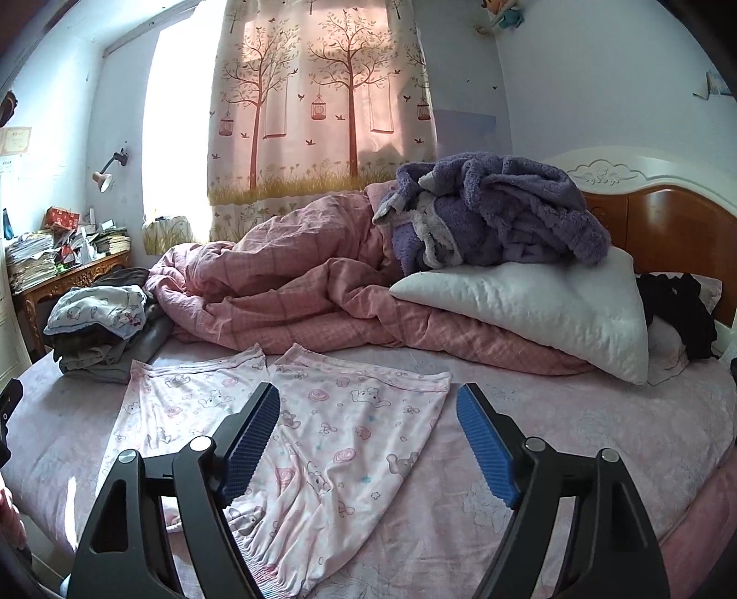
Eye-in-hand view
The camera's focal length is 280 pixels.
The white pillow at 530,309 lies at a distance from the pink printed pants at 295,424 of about 382 mm.
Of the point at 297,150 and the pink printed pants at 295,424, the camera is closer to the pink printed pants at 295,424.
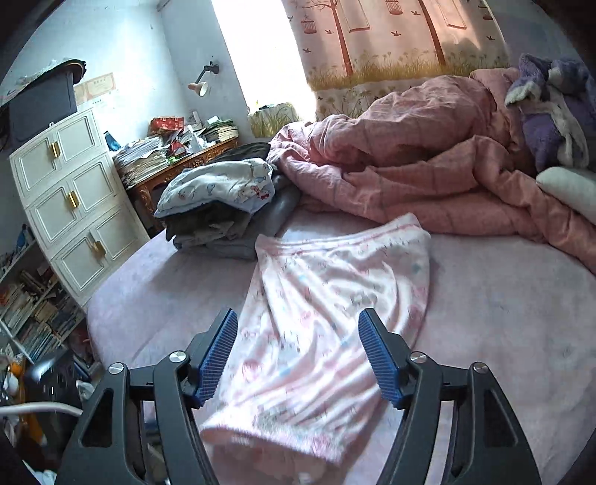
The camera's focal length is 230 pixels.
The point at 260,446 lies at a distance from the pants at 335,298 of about 201 mm.
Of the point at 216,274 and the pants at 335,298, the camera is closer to the pants at 335,298.
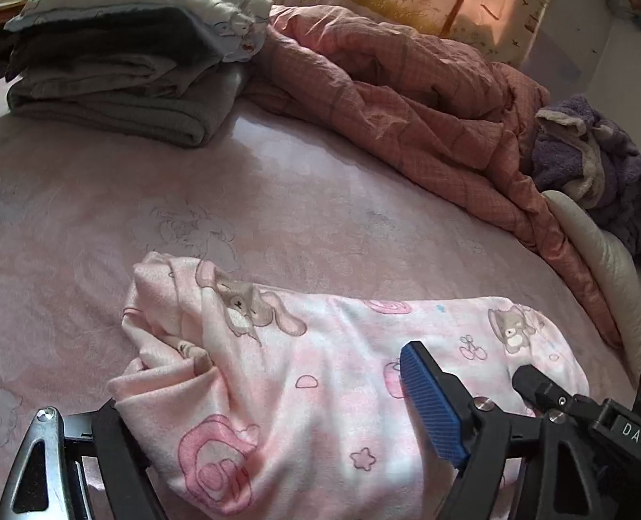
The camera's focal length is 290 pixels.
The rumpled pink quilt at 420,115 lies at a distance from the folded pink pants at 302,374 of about 402 mm.
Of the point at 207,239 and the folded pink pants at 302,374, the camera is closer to the folded pink pants at 302,374.
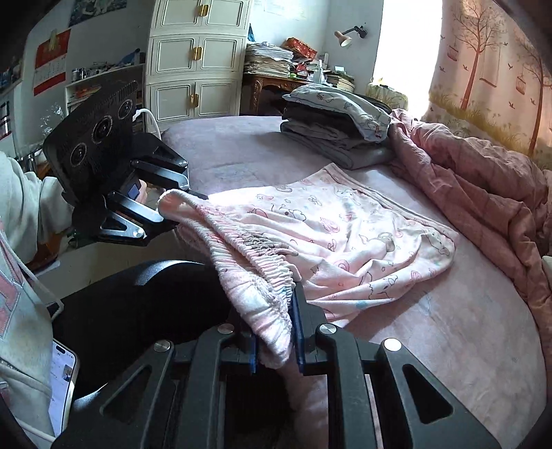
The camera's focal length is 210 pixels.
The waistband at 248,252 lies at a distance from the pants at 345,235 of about 166 mm.
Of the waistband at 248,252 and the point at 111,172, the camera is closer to the waistband at 248,252.
